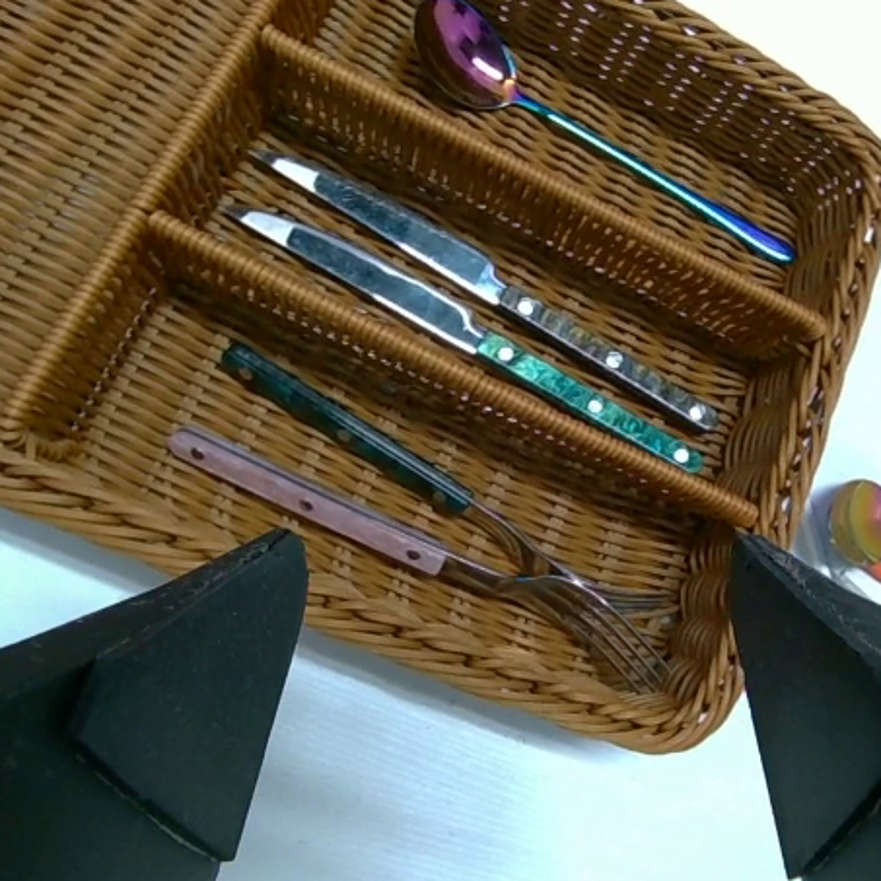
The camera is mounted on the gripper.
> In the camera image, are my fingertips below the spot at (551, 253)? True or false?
true
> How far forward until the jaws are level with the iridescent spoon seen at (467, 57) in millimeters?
265 millimetres
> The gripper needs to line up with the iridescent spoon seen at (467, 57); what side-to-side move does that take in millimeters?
29 millimetres to the left
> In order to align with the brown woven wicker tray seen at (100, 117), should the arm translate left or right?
left
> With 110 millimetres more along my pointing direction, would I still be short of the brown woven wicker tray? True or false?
true
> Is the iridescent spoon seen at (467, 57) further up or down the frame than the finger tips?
up
